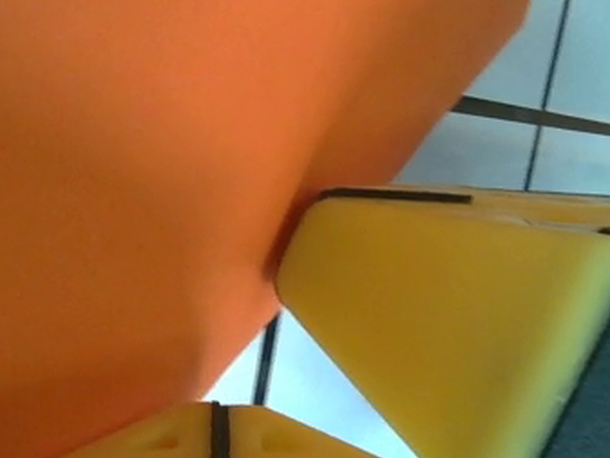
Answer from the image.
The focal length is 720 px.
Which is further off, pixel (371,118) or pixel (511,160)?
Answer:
pixel (511,160)
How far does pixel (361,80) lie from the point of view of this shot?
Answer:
4.2 inches
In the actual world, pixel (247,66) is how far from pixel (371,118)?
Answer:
1.3 inches
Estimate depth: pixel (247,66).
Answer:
3.4 inches
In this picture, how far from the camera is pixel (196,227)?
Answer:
3.5 inches
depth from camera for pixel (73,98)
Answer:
2.6 inches
